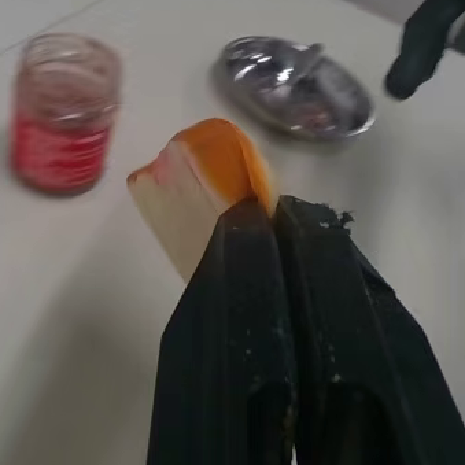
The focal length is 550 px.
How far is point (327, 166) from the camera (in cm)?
42.8
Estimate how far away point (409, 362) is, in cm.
6.1
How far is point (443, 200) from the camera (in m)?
0.446
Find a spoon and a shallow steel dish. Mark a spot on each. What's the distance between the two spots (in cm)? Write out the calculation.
Spoon: pixel (307, 63), depth ≈ 49.5 cm
Shallow steel dish: pixel (295, 88), depth ≈ 48.5 cm
Offset in the image plane ≈ 2.7 cm
Depth offset = 49.5 − 48.5 = 1.0 cm
Distance = √(offset in the image plane² + depth offset²) = √(2.7² + 1.0²) = 2.9 cm
